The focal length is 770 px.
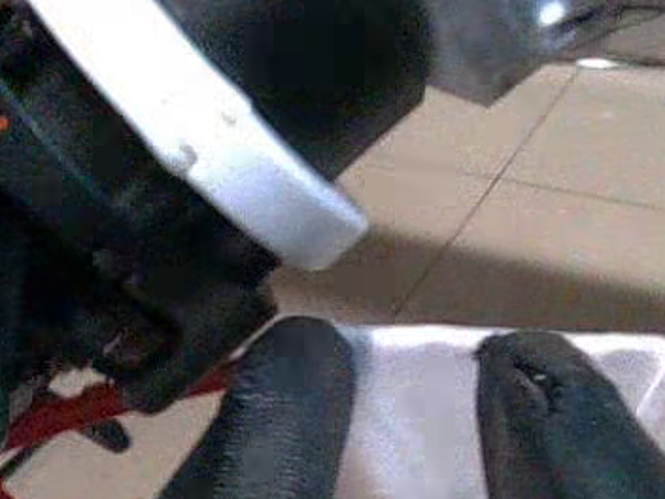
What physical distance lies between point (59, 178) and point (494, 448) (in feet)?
0.211

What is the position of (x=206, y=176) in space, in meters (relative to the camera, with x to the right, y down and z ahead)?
(-0.015, -0.009, 0.093)

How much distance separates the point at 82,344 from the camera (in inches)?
4.70

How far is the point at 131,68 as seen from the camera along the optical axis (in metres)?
0.088

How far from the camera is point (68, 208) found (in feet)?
0.336

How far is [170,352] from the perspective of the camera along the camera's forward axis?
122mm

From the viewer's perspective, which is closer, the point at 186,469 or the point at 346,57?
the point at 186,469

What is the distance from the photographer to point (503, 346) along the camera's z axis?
0.092 m

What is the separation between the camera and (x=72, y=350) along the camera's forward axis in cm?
12.0

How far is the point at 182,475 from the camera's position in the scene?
0.214 ft

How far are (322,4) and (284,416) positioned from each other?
49 mm

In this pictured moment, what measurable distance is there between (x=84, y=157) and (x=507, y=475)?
6.5cm

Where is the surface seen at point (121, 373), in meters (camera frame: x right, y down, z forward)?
(-0.034, 0.020, 0.125)

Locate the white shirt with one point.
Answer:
(410, 486)

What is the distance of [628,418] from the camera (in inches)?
2.95

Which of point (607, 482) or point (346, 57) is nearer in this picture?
point (607, 482)
